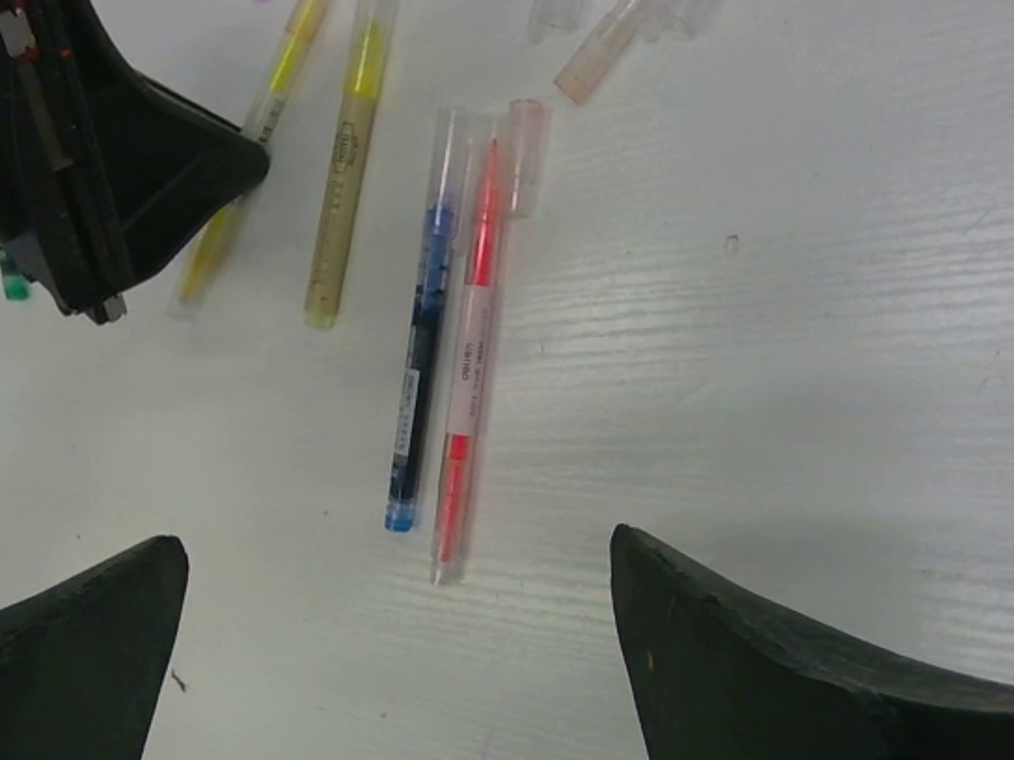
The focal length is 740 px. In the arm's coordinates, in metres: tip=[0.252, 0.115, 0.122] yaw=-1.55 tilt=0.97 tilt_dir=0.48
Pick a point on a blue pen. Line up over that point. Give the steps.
Blue pen: at (457, 138)
Where the gripper would land: (574, 500)
Error right in the picture ≈ -0.036 m
Error up in the picture ≈ 0.116 m
Picture right, in the arm's axes = (cos(yaw), sin(yaw)) = (cos(-1.55), sin(-1.55)) = (0.021, -1.000)
Picture up, in the arm's axes = (-sin(yaw), cos(yaw)) = (1.000, 0.021)
Move = error right × picture right + error up × picture up = -0.036 × (0.021, -1.000) + 0.116 × (1.000, 0.021) = (0.115, 0.038) m
New position = tip + move = (0.252, 0.115) + (0.115, 0.038) = (0.367, 0.153) m
Distance to move = √(0.115² + 0.038²) = 0.121 m
Lined up already (within 0.02 m)? 0.121 ≥ 0.02, so no
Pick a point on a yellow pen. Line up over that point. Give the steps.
Yellow pen: at (345, 190)
Where the gripper would land: (574, 500)
Error right in the picture ≈ -0.077 m
Error up in the picture ≈ 0.106 m
Picture right, in the arm's axes = (cos(yaw), sin(yaw)) = (cos(-1.55), sin(-1.55)) = (0.021, -1.000)
Picture up, in the arm's axes = (-sin(yaw), cos(yaw)) = (1.000, 0.021)
Move = error right × picture right + error up × picture up = -0.077 × (0.021, -1.000) + 0.106 × (1.000, 0.021) = (0.104, 0.079) m
New position = tip + move = (0.252, 0.115) + (0.104, 0.079) = (0.356, 0.194) m
Distance to move = √(0.104² + 0.079²) = 0.131 m
Lined up already (within 0.02 m)? 0.131 ≥ 0.02, so no
